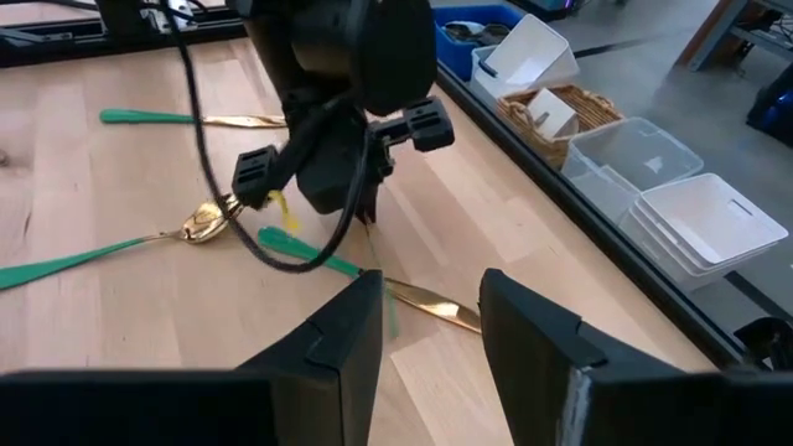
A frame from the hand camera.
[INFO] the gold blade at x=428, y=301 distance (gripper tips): 23.7 cm
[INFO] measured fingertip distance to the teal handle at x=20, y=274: 38.0 cm
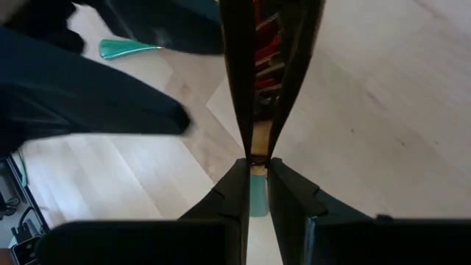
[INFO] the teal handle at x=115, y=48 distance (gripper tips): 23.4 cm
